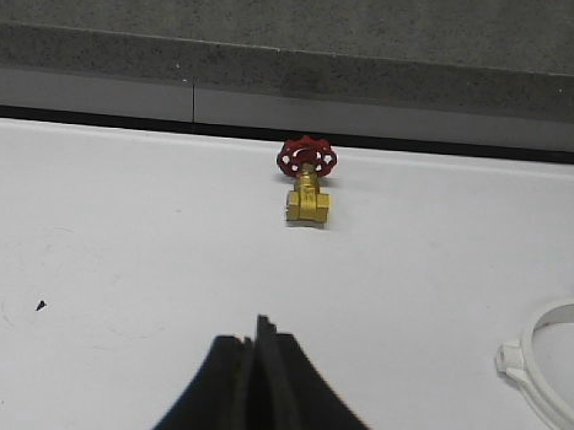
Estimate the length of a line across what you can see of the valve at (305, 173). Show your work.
Real size: about 7.3 cm
Opposite edges: (302, 219), (308, 137)
Size in pixels = sqrt((308 - 302)^2 + (219 - 137)^2) = 82 px
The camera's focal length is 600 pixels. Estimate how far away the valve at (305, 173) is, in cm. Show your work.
Distance = focal length * real size / size in pixels = 600 * 7.3 / 82 = 53.4 cm
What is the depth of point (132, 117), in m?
0.588
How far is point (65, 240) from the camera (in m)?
0.468
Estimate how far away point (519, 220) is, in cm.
52.9
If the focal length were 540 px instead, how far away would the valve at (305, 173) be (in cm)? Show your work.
Distance = focal length * real size / size in pixels = 540 * 7.3 / 82 = 48.1 cm
